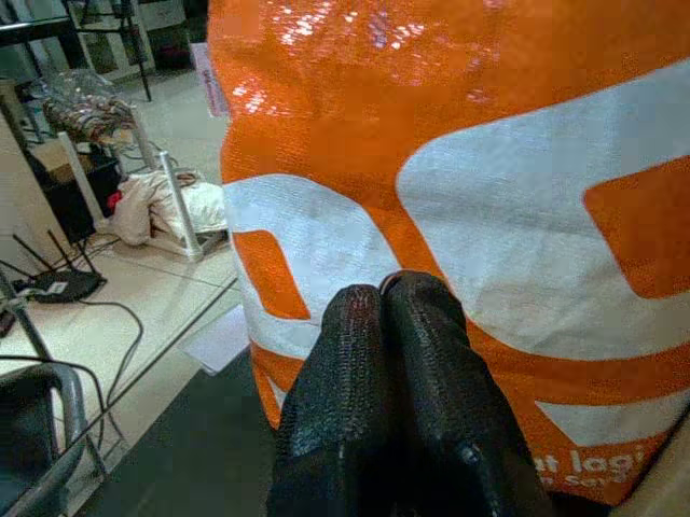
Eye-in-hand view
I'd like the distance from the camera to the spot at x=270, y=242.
25.4 centimeters.
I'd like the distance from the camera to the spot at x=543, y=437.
23.3 centimeters.
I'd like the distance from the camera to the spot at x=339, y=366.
6.5 centimeters.
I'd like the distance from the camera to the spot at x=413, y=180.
18.7 centimeters.
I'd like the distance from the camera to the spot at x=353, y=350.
6.8 centimeters.
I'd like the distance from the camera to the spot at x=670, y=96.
14.3 centimeters.
